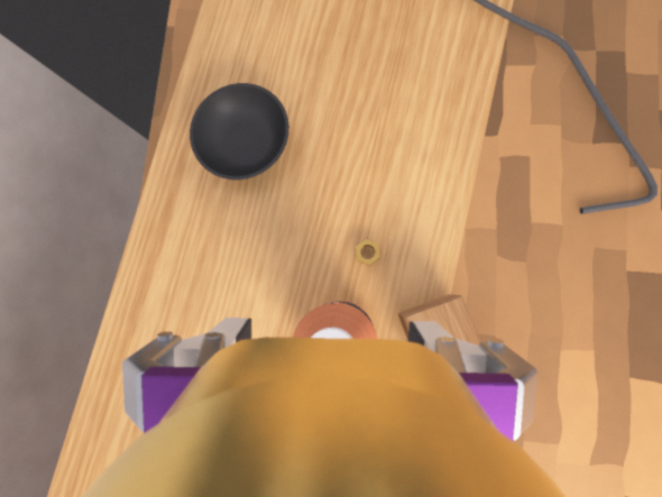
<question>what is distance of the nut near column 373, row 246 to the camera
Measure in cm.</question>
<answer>32.1</answer>
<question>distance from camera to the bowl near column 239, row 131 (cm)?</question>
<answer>34.9</answer>
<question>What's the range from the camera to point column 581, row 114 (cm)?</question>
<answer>33.1</answer>
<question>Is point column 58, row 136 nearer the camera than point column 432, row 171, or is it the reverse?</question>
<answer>point column 432, row 171</answer>
